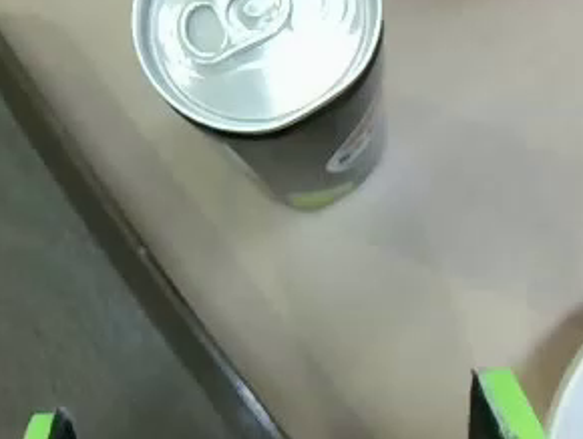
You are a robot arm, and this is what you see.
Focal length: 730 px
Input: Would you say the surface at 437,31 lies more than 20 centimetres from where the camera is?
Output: yes
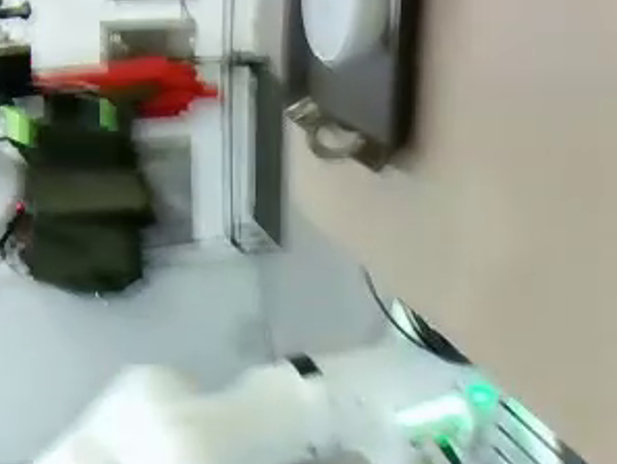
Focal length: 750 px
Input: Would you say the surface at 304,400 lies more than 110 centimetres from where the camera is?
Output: no
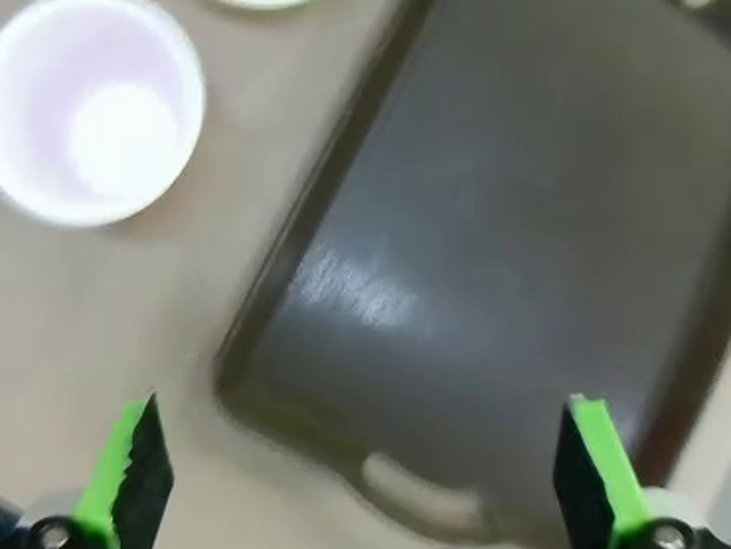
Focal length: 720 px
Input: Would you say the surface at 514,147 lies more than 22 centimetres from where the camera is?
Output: yes
